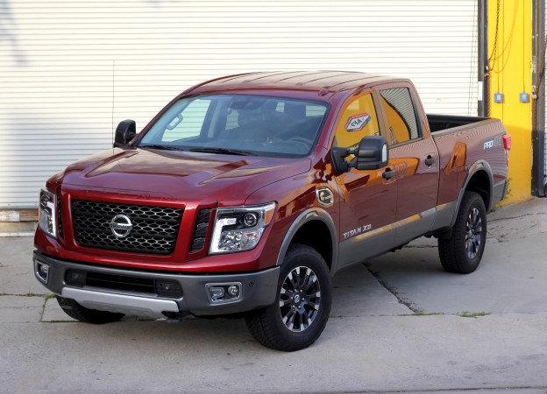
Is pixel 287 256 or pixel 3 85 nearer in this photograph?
pixel 287 256

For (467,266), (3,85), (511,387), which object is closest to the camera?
(511,387)

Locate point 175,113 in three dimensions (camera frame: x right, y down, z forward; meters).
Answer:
(-0.79, -0.68, 8.00)

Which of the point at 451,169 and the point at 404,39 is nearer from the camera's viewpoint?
the point at 451,169

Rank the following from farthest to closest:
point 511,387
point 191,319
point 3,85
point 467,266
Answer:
point 3,85
point 467,266
point 191,319
point 511,387

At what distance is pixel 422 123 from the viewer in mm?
8641

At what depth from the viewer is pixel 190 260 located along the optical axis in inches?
247

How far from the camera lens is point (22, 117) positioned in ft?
38.7

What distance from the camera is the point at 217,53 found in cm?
1199

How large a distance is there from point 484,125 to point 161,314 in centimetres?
453

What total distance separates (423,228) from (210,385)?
9.90 ft

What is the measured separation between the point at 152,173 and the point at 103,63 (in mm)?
5559

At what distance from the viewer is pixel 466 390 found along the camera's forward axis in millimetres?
6105

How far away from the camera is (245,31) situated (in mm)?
12016

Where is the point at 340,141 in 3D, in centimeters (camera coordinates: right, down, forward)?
(50, -42, 742)

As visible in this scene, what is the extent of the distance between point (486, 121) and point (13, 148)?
560 centimetres

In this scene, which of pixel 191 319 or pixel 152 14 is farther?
pixel 152 14

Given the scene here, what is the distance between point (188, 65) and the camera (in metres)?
12.0

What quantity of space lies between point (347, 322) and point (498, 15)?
612 cm

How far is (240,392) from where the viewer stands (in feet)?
19.9

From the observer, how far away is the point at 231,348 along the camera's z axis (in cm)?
700

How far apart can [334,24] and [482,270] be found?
3.99 metres

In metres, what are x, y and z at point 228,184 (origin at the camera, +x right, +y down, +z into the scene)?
(-0.29, -0.08, 6.42)
